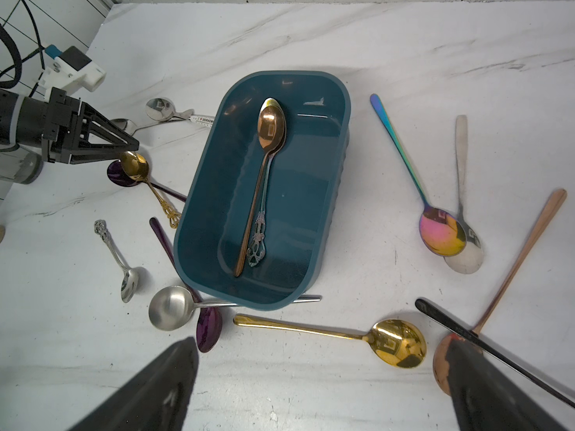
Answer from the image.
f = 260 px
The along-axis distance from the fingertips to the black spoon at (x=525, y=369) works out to 83 mm.
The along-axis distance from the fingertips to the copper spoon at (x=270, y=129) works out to 283 mm.
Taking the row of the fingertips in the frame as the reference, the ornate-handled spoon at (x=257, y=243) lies above it.
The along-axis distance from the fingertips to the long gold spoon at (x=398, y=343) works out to 99 mm.
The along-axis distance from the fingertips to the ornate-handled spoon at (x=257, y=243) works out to 208 mm.
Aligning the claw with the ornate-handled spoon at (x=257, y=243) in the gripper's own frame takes 80 mm left and 96 mm down.
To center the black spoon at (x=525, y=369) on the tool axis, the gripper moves 177 mm right and 133 mm down.
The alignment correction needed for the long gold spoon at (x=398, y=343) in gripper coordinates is 70 mm right and 122 mm down.
